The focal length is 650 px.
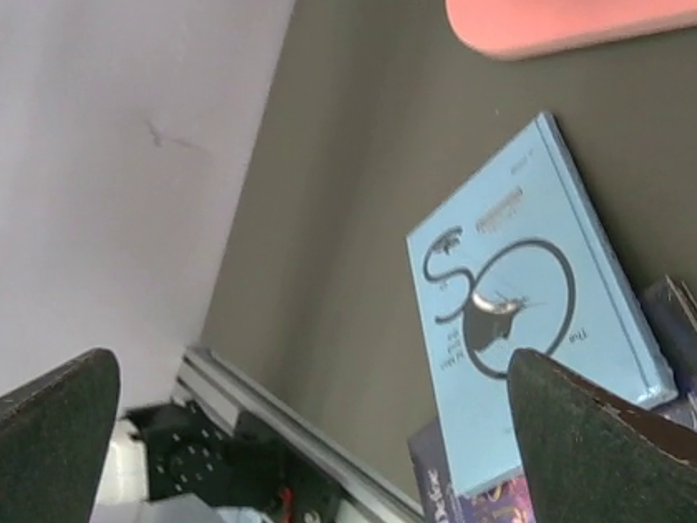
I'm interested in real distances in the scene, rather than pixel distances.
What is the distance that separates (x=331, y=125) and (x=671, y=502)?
64.4cm

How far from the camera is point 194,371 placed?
0.838 m

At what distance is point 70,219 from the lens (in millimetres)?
769

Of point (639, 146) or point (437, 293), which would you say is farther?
point (437, 293)

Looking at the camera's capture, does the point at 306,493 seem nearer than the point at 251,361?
Yes

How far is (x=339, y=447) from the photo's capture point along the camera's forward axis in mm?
562

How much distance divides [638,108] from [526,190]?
0.082 meters

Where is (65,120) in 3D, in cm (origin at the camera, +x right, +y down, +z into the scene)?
(-33.0, -16.4, 74.8)

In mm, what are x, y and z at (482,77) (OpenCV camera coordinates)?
(105, -146, 519)

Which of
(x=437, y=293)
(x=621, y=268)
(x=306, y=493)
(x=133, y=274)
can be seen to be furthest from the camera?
(x=133, y=274)

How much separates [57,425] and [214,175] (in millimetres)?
764

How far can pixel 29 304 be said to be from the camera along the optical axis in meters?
0.759

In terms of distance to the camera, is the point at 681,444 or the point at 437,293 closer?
the point at 681,444

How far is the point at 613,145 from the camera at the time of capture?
407 millimetres

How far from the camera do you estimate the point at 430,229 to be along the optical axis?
51.3 centimetres

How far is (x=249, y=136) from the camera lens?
34.09 inches

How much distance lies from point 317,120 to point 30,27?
1.104 ft

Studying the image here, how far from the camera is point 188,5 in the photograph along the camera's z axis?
0.799 meters

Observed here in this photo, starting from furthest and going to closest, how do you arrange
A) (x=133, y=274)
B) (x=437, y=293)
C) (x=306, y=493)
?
(x=133, y=274) → (x=306, y=493) → (x=437, y=293)

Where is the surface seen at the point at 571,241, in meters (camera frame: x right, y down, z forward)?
(0.132, -0.012, 0.389)

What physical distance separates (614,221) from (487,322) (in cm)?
9.9

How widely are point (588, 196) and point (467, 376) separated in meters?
0.137

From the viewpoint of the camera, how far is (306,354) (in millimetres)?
637
